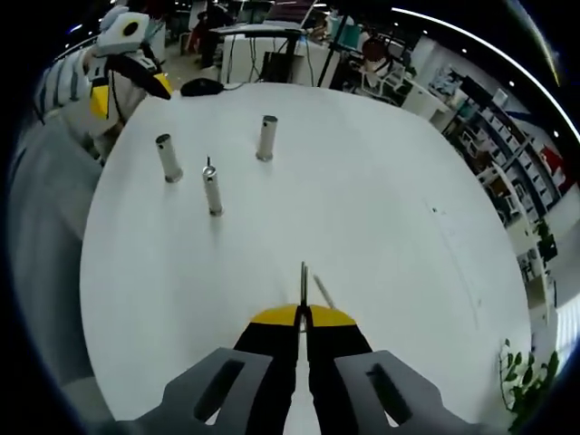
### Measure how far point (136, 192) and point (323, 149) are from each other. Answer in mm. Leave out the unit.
300

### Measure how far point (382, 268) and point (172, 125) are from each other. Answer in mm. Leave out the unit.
419

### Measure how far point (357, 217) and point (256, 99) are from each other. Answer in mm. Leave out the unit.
347

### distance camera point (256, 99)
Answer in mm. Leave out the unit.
369

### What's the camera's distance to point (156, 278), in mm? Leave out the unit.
149

